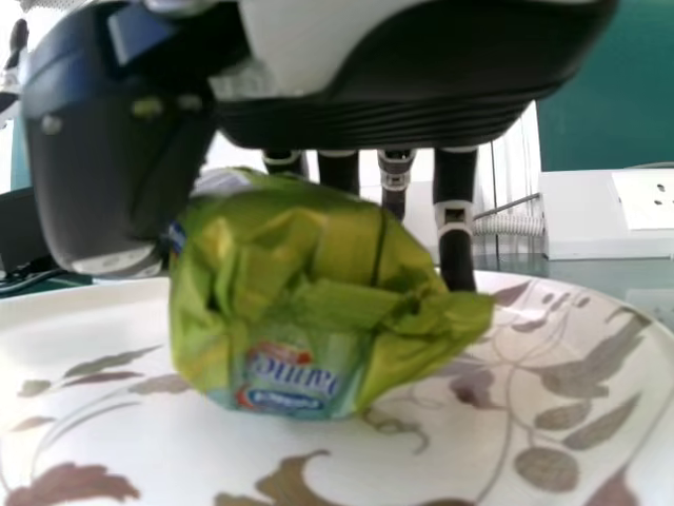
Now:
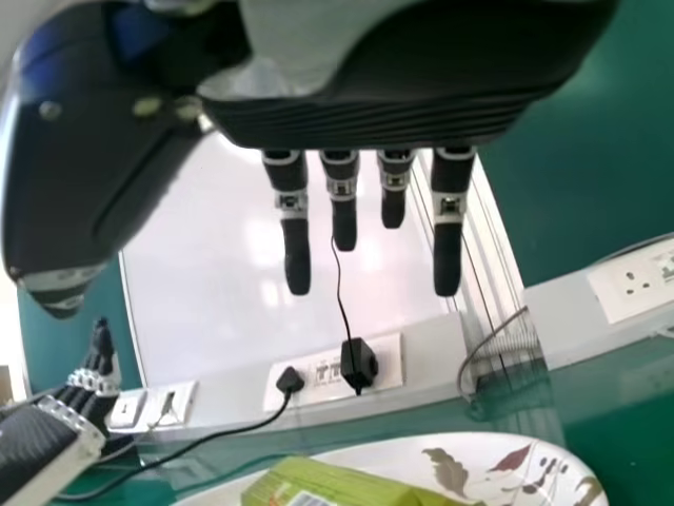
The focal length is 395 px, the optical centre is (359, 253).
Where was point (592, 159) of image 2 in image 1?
[645, 62]
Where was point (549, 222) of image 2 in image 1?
[585, 111]
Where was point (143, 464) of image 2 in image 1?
hidden
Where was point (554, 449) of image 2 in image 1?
[565, 285]
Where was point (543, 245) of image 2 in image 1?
[574, 133]
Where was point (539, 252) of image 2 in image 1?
[567, 140]
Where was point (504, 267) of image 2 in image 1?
[525, 146]
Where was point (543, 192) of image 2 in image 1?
[587, 78]
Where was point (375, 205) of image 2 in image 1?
hidden
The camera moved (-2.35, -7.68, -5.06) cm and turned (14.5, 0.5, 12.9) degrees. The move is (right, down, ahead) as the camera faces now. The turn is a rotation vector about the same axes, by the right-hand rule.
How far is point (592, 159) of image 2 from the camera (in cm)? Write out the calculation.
In image 1: (645, 62)
Lens distortion: too large to triangulate
Depth by eye ≈ 49.7 cm
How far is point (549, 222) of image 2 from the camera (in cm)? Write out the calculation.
In image 1: (585, 111)
Lens distortion: too large to triangulate
Depth by eye ≈ 51.7 cm
